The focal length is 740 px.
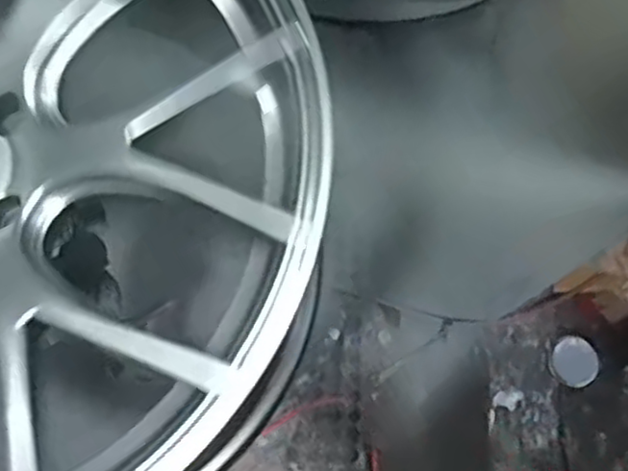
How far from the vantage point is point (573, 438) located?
142.2 cm

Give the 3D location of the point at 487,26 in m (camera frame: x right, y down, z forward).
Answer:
(0.370, -0.447, 1.589)

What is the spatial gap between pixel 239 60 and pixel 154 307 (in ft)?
2.863

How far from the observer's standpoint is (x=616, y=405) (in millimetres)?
1451

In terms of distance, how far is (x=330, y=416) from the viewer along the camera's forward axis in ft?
4.655

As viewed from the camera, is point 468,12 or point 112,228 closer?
point 112,228

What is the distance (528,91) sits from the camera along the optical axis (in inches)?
64.74

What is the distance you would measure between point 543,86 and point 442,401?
2.313ft

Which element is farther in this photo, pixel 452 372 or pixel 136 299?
pixel 452 372

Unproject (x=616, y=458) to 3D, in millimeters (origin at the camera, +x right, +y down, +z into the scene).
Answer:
(574, 422, 1408)

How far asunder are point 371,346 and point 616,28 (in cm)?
74.2

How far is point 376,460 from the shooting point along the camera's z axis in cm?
140.9

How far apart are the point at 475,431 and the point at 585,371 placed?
0.252 metres

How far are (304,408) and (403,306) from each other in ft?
0.924

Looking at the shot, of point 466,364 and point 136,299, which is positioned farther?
point 466,364

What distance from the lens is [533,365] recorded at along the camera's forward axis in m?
1.467

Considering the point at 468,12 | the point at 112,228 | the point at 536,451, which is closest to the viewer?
the point at 112,228

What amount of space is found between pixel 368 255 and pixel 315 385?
28.3 centimetres

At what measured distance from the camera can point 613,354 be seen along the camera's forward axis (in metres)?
1.473

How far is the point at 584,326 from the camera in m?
1.480

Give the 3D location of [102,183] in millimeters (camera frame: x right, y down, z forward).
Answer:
(-134, -33, 472)

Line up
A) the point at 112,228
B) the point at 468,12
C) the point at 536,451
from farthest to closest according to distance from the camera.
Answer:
the point at 468,12, the point at 536,451, the point at 112,228

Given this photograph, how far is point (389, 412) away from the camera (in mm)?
1441
